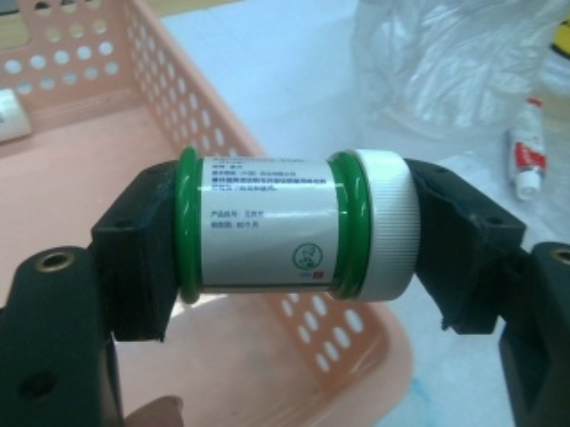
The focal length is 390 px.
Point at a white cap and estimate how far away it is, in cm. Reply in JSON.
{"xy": [394, 239], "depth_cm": 9.3}
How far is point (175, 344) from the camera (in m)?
0.192
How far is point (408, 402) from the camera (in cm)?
18.4
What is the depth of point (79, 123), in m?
0.277
